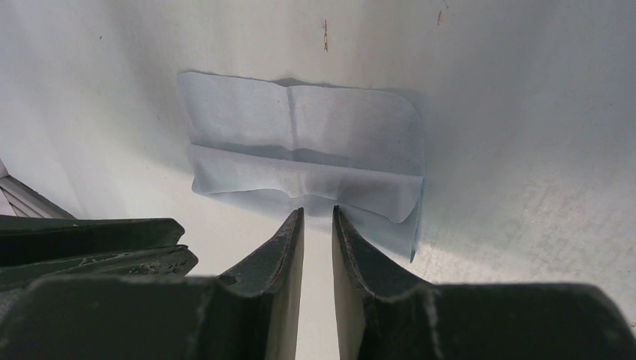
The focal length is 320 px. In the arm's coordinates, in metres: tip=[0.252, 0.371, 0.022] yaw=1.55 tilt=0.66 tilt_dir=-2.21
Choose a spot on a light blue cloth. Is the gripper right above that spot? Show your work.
Light blue cloth: at (314, 148)
Where the gripper would land: (326, 208)
Error right in the picture ≈ -0.007 m
Error up in the picture ≈ 0.029 m
Picture right, in the arm's axes = (cos(yaw), sin(yaw)) = (cos(1.55), sin(1.55)) = (0.021, 1.000)
Picture up, in the arm's axes = (-sin(yaw), cos(yaw)) = (-1.000, 0.021)
Move = error right × picture right + error up × picture up = -0.007 × (0.021, 1.000) + 0.029 × (-1.000, 0.021) = (-0.029, -0.006) m
New position = tip + move = (0.252, 0.371) + (-0.029, -0.006) = (0.223, 0.365) m
Distance to move = √((-0.029)² + (-0.006)²) = 0.030 m
Lined up (within 0.02 m)? 0.030 ≥ 0.02, so no
